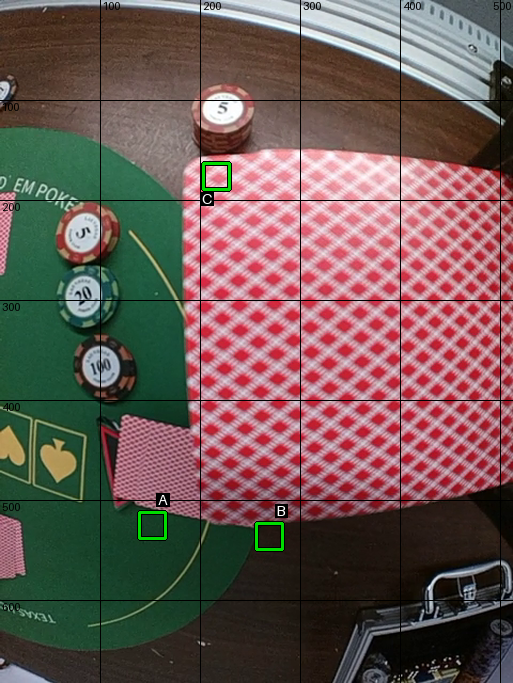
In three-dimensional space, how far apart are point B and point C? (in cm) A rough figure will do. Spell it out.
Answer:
twenty-five centimetres
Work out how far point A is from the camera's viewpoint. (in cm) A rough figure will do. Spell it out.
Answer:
twenty-three centimetres
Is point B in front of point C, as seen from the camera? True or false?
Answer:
false
